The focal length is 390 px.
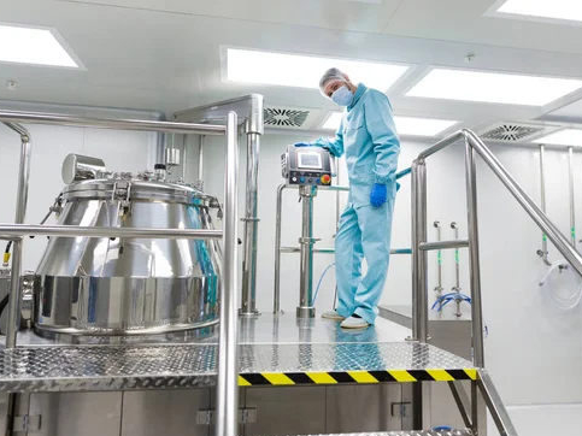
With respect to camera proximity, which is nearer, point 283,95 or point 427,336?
point 427,336

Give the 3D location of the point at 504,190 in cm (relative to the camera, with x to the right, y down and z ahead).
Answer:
(205, -26, 371)

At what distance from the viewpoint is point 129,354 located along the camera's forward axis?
1.37m

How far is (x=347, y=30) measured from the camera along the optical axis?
2.10m

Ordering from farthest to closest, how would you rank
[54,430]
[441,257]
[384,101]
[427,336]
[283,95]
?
[441,257]
[283,95]
[384,101]
[427,336]
[54,430]

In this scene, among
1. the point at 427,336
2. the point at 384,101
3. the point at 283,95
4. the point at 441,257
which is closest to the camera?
the point at 427,336

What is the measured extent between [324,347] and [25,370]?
1.02 m

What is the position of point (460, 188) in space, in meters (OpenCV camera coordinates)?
(1.63, -0.28, 3.69)

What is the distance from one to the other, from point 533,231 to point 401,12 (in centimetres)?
273

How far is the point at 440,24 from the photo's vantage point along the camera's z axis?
6.71 ft

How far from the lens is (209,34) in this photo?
2.18 metres

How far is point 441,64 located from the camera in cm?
241

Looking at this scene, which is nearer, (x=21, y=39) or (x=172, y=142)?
(x=21, y=39)

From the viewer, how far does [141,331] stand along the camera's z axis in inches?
62.8

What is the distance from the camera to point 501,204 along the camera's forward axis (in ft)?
12.2

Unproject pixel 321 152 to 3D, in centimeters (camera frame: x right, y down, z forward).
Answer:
(20, -44, 260)

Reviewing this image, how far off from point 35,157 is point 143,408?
2627 mm

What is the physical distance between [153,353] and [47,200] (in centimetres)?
239

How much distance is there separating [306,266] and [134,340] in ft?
4.27

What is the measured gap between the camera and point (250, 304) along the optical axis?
2.59 m

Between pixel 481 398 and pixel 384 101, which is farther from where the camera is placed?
pixel 384 101

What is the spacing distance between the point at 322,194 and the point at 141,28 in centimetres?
196

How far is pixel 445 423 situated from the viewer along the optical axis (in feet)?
6.62
